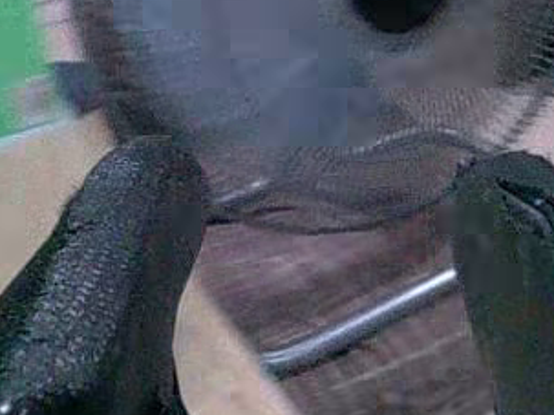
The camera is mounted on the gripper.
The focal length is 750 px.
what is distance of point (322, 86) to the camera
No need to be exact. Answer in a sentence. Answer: Point (322, 86) is at a depth of 0.55 m.
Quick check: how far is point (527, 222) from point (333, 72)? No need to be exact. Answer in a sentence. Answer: The distance of point (527, 222) from point (333, 72) is about 0.48 m.
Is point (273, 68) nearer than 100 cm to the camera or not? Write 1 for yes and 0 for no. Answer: 1
